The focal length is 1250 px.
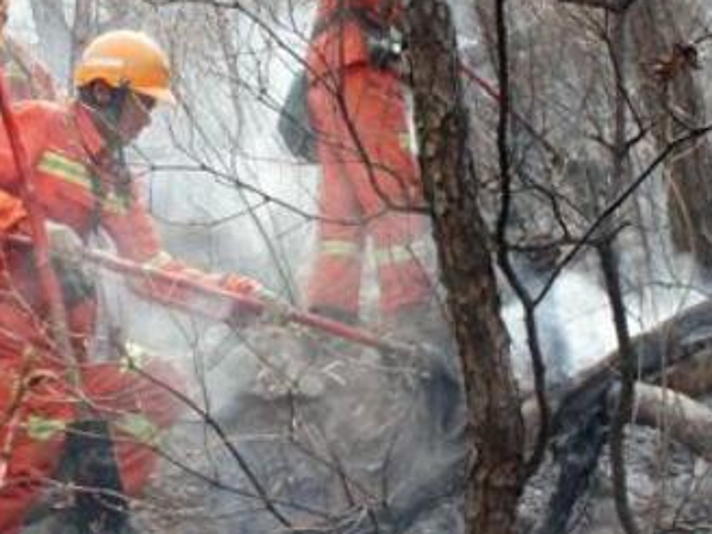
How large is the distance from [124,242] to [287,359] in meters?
1.26

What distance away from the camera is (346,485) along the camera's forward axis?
3.56 meters

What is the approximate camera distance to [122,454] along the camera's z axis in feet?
15.7

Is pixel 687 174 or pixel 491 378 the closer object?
pixel 491 378

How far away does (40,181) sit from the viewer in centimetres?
486

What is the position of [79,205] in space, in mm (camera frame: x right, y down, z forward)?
(-1110, -248, 4929)

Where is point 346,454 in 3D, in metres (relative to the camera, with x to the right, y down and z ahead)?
(-0.05, 0.82, 5.51)

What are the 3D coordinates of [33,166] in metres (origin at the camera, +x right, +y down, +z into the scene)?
(-1.28, -0.40, 4.85)

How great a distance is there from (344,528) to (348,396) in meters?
1.55

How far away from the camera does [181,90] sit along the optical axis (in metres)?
7.43

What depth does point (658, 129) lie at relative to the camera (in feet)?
13.2

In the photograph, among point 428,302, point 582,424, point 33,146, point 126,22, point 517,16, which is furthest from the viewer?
point 126,22

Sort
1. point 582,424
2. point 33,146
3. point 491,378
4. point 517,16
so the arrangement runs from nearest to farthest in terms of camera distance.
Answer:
1. point 491,378
2. point 582,424
3. point 33,146
4. point 517,16

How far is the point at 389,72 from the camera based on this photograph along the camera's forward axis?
19.5 ft

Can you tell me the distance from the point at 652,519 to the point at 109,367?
205cm

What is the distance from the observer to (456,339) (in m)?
2.81

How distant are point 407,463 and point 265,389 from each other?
4.48ft

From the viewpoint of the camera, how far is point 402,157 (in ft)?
19.8

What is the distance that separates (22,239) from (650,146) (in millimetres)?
3338

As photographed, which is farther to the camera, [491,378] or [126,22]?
[126,22]

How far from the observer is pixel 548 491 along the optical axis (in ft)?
15.8

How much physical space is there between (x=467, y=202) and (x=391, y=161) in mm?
3398

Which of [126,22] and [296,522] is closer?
[296,522]
